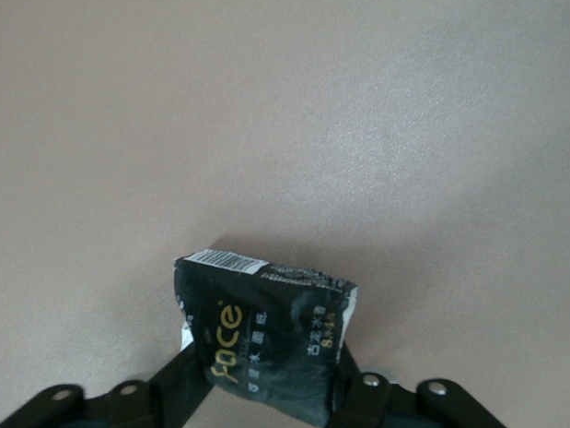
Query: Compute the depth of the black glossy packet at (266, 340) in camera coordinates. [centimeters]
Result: 11.5cm
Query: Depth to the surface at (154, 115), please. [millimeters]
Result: 159mm
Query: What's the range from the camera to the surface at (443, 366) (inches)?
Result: 5.8in
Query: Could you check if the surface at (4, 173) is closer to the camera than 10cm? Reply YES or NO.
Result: NO
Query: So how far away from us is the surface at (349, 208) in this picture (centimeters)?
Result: 15.0cm
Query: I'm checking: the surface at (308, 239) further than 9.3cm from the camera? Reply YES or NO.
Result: YES
